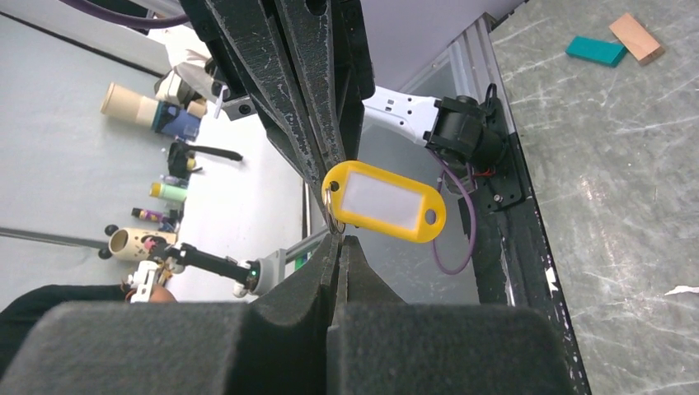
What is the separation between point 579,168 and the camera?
47.2 centimetres

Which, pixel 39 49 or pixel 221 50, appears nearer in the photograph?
pixel 221 50

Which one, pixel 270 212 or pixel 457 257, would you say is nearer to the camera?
pixel 457 257

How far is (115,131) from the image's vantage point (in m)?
2.583

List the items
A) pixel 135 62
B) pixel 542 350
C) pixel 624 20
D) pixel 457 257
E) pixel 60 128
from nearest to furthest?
1. pixel 542 350
2. pixel 624 20
3. pixel 457 257
4. pixel 60 128
5. pixel 135 62

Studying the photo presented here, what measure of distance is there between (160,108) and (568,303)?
288.2 centimetres

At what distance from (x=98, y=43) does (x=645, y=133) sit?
11.415 feet

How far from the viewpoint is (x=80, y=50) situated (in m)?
2.675

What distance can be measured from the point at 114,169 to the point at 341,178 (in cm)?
289.3

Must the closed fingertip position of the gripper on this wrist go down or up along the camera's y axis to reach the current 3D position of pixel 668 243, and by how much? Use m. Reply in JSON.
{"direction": "down", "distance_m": 0.032}

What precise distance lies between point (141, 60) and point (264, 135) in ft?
3.825

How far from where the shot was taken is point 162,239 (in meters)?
2.226

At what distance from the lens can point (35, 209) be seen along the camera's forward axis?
214.6 centimetres

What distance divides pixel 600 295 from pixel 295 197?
2583mm

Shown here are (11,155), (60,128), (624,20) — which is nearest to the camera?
(624,20)

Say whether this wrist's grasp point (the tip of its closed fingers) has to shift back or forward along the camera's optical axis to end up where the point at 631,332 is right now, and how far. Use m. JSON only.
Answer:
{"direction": "forward", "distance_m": 0.233}

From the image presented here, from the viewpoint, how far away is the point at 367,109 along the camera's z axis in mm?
504

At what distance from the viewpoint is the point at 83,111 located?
8.244 ft

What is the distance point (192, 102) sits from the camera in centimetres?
279.3

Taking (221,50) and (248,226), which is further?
(248,226)

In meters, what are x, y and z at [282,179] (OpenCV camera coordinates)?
(-0.591, -0.129, 2.874)

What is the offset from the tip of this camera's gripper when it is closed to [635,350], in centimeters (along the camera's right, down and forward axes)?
(30.2, 14.5, 22.6)

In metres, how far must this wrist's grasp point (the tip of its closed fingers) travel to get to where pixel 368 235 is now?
0.671

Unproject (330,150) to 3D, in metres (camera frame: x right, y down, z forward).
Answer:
(-0.009, -0.016, 0.128)

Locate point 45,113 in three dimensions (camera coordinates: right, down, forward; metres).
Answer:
(-2.080, -0.549, 2.371)

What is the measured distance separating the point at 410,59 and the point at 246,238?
2.029 metres

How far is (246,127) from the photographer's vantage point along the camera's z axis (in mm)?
2899
